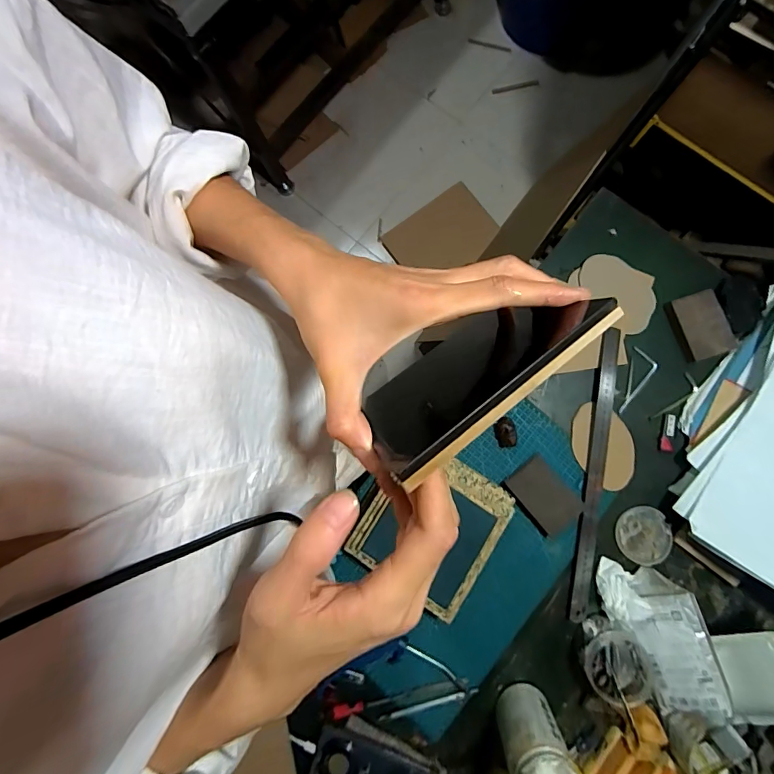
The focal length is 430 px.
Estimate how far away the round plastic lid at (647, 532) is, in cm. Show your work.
Edges: (644, 505), (644, 567)
Physical span ≈ 9.0 cm
Span in pixels = 567 - 505 = 62 px
Depth = focal length × physical span / span in pixels = 430 × 9.0 / 62 = 62.4 cm
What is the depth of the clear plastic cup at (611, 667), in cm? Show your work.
Edges: (593, 614), (635, 706)
Physical span ≈ 13.6 cm
Span in pixels = √((635 - 593)² + (706 - 614)²) = 101 px
Depth = focal length × physical span / span in pixels = 430 × 13.6 / 101 = 57.9 cm
